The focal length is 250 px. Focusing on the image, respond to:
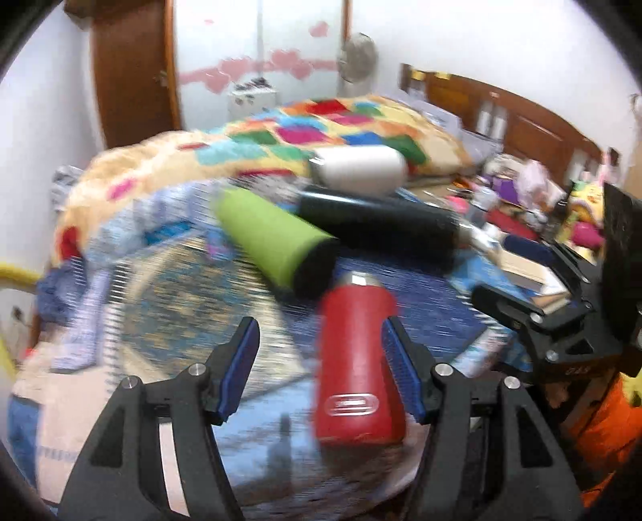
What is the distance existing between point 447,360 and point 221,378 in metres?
0.185

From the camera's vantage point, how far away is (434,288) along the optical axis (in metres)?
0.245

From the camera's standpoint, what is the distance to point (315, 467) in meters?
0.123

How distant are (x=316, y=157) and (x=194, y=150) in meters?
0.418

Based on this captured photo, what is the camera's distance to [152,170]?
1.512ft

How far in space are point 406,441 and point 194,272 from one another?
0.274 metres

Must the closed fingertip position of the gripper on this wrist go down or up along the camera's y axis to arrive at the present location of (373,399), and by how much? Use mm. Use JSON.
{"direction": "down", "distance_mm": 35}

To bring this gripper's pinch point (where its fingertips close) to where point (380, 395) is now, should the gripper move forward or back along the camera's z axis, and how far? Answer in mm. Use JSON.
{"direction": "back", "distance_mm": 23}

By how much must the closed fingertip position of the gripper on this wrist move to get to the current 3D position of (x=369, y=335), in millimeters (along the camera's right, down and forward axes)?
(27, 8, 1)

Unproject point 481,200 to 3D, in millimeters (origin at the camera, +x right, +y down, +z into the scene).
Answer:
(478, -172, 615)

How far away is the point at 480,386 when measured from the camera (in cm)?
6.4

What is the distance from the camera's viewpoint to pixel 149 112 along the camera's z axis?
168.2cm

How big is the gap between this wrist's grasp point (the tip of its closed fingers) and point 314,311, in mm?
96

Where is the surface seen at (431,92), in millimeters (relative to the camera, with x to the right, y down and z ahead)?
(692, -1045, 1179)

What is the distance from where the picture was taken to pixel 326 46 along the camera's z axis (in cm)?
159.1

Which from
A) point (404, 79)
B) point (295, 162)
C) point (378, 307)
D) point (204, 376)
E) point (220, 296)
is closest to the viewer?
point (204, 376)

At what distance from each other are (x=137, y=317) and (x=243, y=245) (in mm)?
149

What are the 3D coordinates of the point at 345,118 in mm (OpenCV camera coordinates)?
(96, -580, 901)

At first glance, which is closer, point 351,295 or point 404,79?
point 351,295

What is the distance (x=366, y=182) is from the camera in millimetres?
329

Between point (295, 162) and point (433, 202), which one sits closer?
point (295, 162)

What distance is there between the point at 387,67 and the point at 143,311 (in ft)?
6.789

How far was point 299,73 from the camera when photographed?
168.8 cm

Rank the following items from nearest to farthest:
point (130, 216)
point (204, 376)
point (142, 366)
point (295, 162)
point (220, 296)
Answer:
point (204, 376), point (142, 366), point (220, 296), point (130, 216), point (295, 162)

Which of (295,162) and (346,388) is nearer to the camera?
(346,388)

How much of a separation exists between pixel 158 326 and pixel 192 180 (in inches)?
14.45

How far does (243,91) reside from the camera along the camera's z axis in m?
1.394
